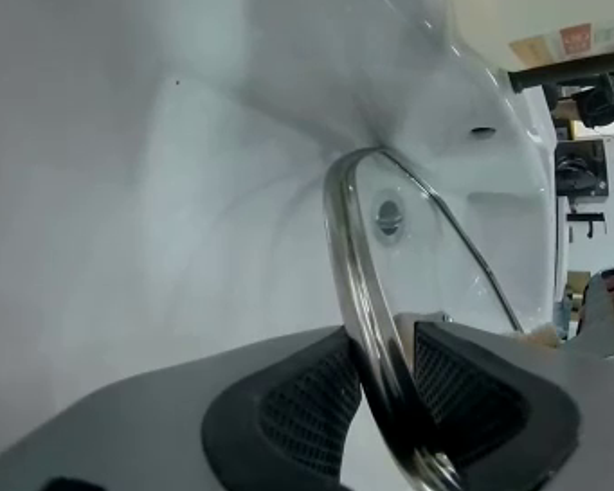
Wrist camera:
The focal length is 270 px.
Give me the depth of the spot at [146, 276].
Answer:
Roughly 131 millimeters.
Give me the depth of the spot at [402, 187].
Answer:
Roughly 257 millimeters.
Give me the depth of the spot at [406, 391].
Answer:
Roughly 91 millimeters.
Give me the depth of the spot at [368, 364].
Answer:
Roughly 95 millimeters.
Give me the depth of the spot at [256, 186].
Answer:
Roughly 168 millimeters.
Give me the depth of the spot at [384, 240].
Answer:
Roughly 256 millimeters.
